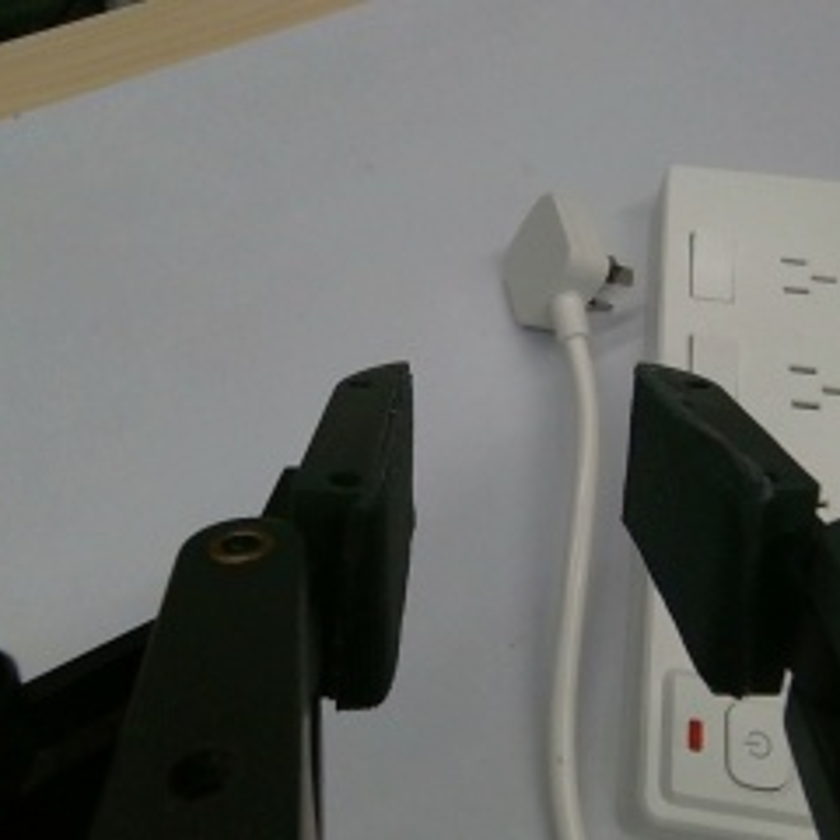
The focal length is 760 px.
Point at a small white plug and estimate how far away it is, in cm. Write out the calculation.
Pixel: (558, 260)
Opposite edges: (512, 299), (597, 237)
Size in pixels = √((597 - 512)² + (299 - 237)²) = 105 px
Physical size ≈ 3.7 cm
Depth = focal length × physical size / size in pixels = 760 × 3.7 / 105 = 26.8 cm
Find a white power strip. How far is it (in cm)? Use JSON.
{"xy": [796, 309], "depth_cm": 23.7}
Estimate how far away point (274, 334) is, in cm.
26.8
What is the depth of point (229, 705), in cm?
5.5
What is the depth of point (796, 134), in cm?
31.7
